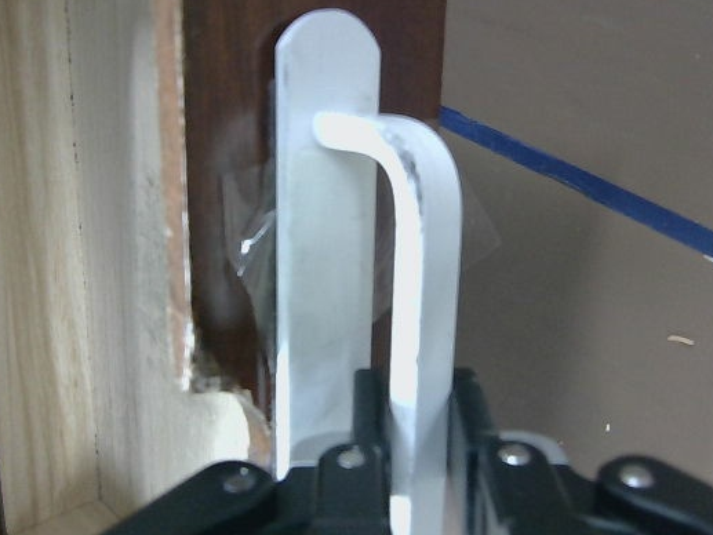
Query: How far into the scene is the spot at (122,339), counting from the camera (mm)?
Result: 330
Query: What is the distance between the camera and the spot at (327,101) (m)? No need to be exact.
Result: 0.13
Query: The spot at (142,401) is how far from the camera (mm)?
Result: 324
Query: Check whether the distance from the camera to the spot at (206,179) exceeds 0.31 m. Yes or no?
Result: no
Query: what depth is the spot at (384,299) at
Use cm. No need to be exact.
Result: 15
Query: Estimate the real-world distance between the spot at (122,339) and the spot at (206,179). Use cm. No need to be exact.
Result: 22
